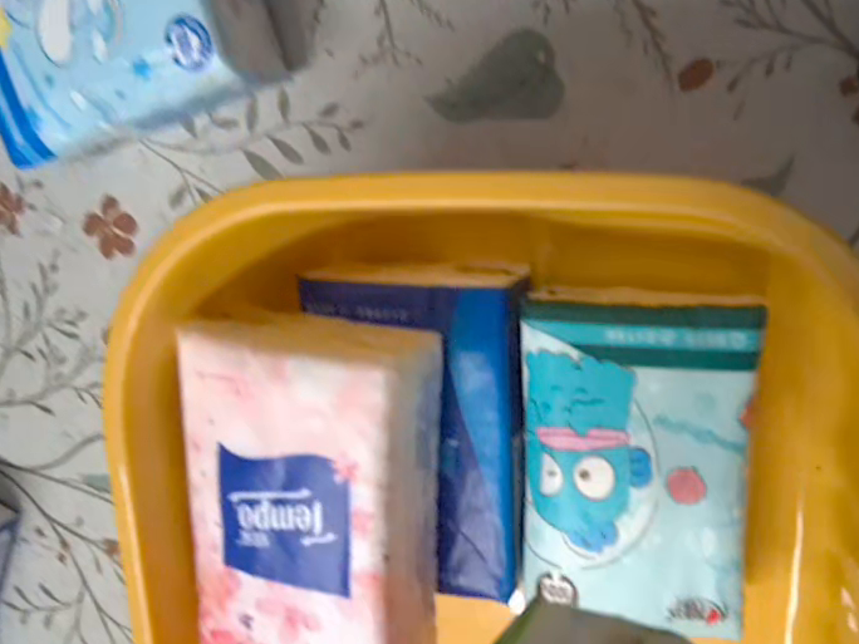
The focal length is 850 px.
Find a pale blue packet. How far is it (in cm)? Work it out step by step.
Position in the image: (632, 370)
Edges: (527, 454), (746, 471)
Span in pixels = sqrt((746 - 527)^2 + (471 - 454)^2) = 220 px
Physical span ≈ 4.9 cm
Distance = focal length * physical span / span in pixels = 850 * 4.9 / 220 = 18.9 cm
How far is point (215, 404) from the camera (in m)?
0.181
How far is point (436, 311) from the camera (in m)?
0.188
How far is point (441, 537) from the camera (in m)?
0.204
